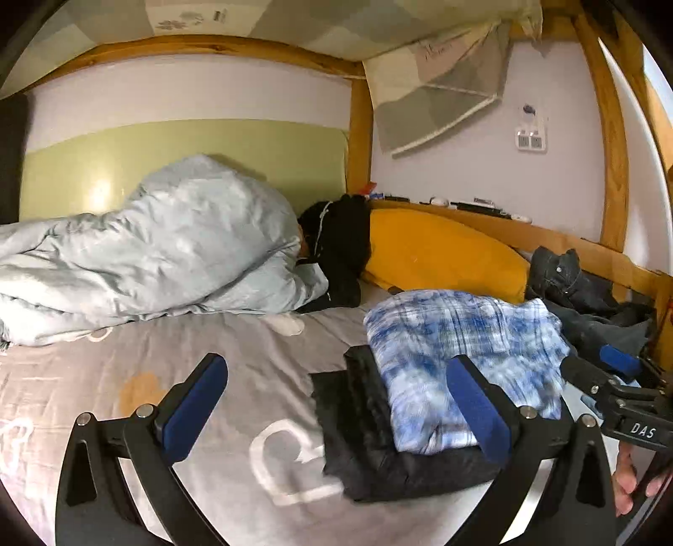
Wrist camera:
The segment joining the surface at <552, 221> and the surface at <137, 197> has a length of 48.6 in.
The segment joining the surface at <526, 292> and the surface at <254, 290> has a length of 23.1 in.
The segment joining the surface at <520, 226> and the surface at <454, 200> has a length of 11.4 in.
